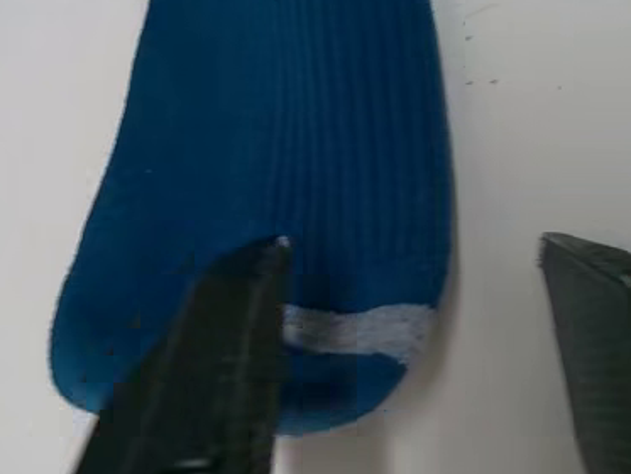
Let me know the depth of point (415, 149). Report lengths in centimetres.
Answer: 10.9 cm.
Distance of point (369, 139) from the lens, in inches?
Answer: 4.4 in.
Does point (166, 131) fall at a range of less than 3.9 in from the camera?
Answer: Nope.
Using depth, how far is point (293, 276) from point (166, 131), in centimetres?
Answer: 4.9 cm.
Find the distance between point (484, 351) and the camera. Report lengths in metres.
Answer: 0.099 m.
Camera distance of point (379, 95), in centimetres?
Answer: 11.5 cm.
